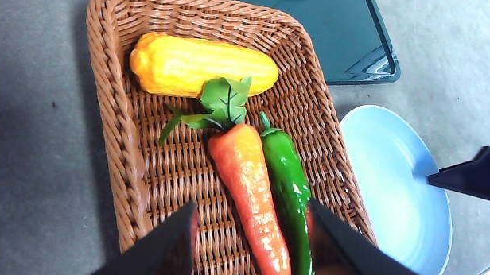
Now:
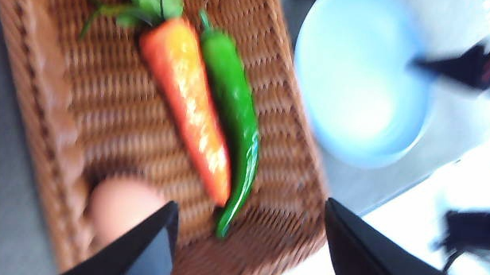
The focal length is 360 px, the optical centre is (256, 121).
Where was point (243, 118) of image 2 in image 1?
[305, 212]
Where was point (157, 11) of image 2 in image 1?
[226, 116]
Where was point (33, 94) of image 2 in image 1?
[128, 203]
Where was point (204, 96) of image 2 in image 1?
[268, 192]
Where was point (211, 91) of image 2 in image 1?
[272, 187]
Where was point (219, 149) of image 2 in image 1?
[281, 246]
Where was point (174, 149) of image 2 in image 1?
[238, 247]
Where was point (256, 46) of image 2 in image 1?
[312, 139]
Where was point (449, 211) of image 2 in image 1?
out of view
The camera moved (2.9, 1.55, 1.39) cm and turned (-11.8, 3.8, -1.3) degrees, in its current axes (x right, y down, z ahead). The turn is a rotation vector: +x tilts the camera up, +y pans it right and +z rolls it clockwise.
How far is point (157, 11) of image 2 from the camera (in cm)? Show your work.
In image 1: (226, 116)
Lens distortion: small
Corrected for the turn = (226, 116) rotated by (11.8, -3.8, 1.3) degrees = (202, 39)
Disparity in x = 202 - 157 = 45 px
Pixels from centre = 202 - 256 = -54 px
Depth = (focal length * move right - pixels from centre * move ahead) / disparity = (360 * 2.9 - (-54) * 1.39) / 45 = (1044 - (-75.06)) / 45 = 1119.06 / 45 = 24.9 cm
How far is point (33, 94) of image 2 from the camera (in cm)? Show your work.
In image 1: (128, 203)
Lens distortion: small
Corrected for the turn = (128, 203) rotated by (11.8, -3.8, 1.3) degrees = (103, 125)
Disparity in x = 103 - 33 = 70 px
Pixels from centre = 103 - 256 = -153 px
Depth = (focal length * move right - pixels from centre * move ahead) / disparity = (360 * 2.9 - (-153) * 1.39) / 70 = (1044 - (-212.67)) / 70 = 1256.67 / 70 = 18.0 cm
